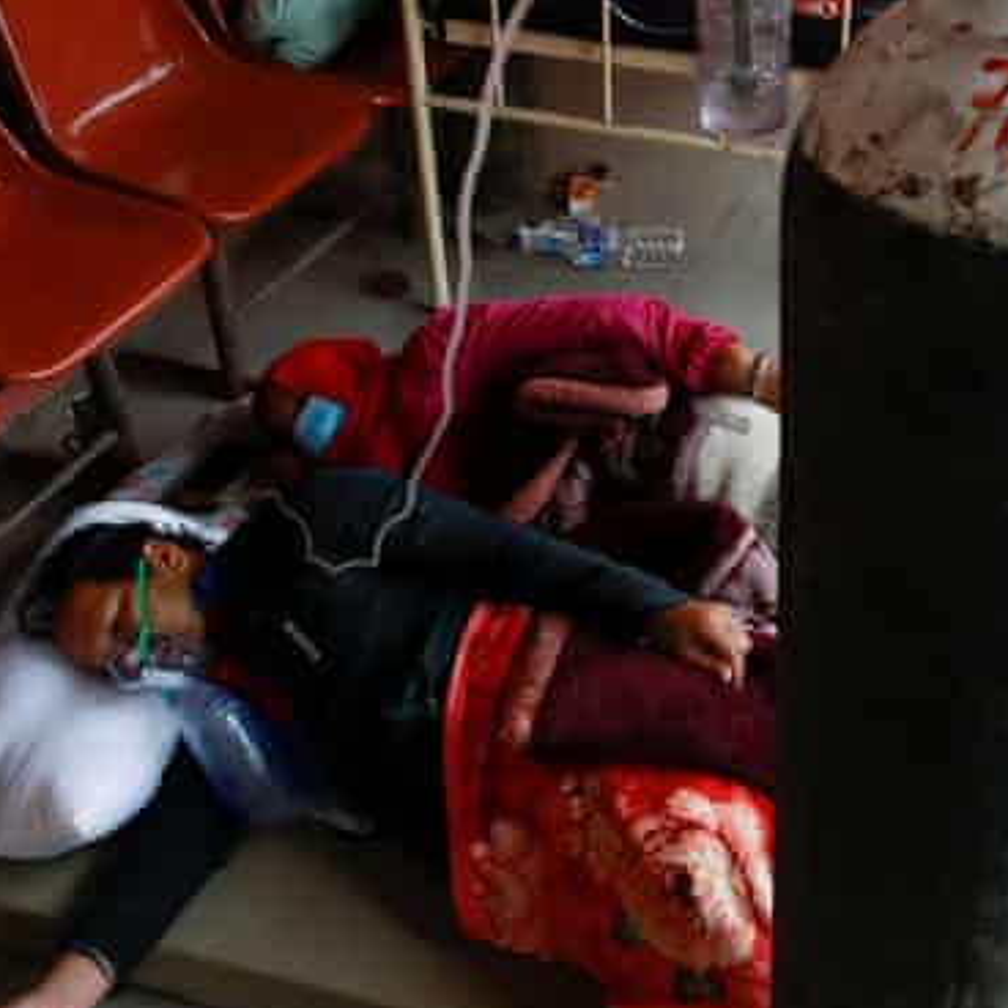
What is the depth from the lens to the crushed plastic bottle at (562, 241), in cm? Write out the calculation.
Edge pixels: (514, 235), (611, 248)
Physical size parallel to the image plane ≈ 21.3 cm
Size in the image = sqrt((611 - 514)^2 + (248 - 235)^2) = 98 px
Focal length ≈ 1600 px
Depth = focal length * physical size / size in the image = 1600 * 21.3 / 98 = 347.8 cm
